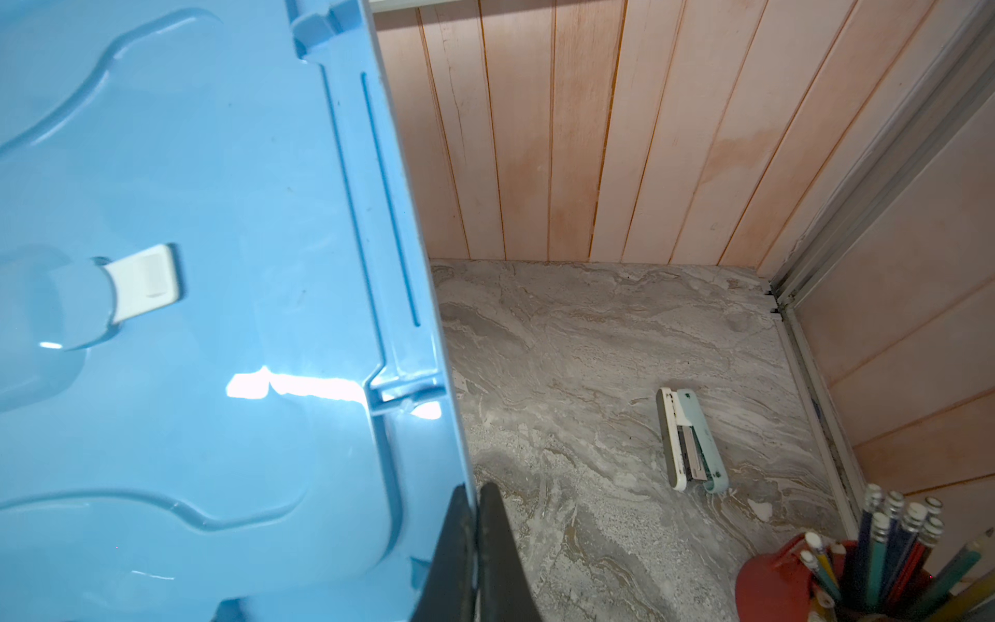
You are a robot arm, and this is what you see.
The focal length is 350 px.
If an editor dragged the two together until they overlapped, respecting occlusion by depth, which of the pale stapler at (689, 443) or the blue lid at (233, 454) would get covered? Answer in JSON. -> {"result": "the pale stapler"}
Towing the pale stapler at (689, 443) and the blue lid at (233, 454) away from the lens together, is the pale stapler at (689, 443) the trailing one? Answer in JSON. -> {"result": "no"}
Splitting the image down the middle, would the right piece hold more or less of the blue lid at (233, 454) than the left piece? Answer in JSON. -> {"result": "less"}
